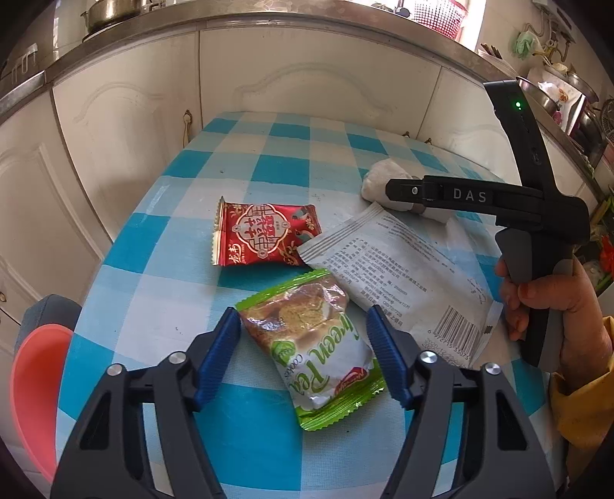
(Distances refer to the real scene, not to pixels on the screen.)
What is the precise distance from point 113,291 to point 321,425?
0.492ft

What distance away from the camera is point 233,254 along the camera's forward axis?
0.137 metres

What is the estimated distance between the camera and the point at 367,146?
0.304 meters

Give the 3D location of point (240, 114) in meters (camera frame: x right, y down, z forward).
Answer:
(-0.105, -0.225, 0.332)

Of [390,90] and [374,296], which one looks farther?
[390,90]

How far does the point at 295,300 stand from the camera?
114 mm

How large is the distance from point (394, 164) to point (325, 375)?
185 millimetres

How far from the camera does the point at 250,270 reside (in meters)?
0.147

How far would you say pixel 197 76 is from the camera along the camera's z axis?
282 millimetres

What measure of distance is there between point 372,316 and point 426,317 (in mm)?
42

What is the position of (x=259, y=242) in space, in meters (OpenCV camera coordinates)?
(-0.027, -0.005, 0.143)

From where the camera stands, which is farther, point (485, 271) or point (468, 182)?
point (485, 271)

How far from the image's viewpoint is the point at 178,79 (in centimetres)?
27.8

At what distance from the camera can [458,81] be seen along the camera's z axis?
0.883ft

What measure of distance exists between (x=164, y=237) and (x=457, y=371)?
193mm

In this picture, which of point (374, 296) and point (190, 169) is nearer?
point (374, 296)

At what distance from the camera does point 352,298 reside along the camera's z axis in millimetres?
135

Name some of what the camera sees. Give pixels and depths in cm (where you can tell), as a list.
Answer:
- table (173, 269): 13.9 cm
- white printed pouch (399, 284): 13.6 cm
- red snack packet (265, 234): 14.6 cm
- yellow sleeve (583, 399)
- green pea cookie wrapper (315, 346): 9.9 cm
- white cloth roll (378, 180): 19.1 cm
